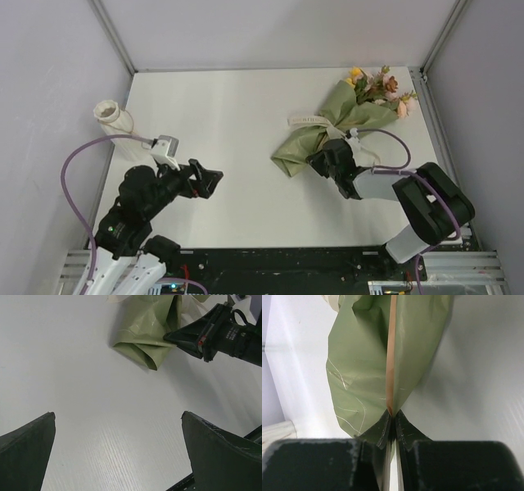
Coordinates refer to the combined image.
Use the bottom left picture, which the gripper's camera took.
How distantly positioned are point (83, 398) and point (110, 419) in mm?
61

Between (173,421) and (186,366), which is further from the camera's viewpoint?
(186,366)

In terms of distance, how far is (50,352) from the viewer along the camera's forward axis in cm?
38.2

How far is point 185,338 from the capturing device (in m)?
0.439

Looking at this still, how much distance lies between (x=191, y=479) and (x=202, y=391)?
0.646 feet

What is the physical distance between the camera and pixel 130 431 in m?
0.400

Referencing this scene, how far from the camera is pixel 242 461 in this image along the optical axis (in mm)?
78

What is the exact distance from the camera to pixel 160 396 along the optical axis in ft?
1.499

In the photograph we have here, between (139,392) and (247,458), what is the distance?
0.364 meters

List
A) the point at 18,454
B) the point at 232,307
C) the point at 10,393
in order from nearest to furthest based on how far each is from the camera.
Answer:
the point at 18,454 < the point at 10,393 < the point at 232,307

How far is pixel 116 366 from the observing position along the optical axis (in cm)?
43.4

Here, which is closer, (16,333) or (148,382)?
(16,333)

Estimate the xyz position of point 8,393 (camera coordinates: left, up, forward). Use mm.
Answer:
(190, 0, 330)

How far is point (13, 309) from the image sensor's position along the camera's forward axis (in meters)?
0.378

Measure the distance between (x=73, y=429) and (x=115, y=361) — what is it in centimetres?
15.8

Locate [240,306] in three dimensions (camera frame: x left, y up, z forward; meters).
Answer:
(-0.210, 0.167, 0.427)

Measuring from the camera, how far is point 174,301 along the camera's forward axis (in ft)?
1.668
